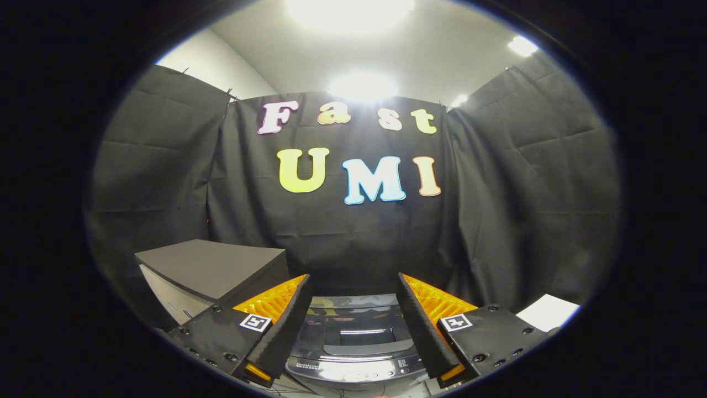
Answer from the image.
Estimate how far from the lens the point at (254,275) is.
28.4 centimetres.
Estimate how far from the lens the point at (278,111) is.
105.8 centimetres.
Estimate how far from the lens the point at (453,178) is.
110.5 centimetres.
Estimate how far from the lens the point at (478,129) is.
91.9 centimetres.
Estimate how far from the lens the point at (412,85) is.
216.6 centimetres.
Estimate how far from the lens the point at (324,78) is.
211.3 centimetres.
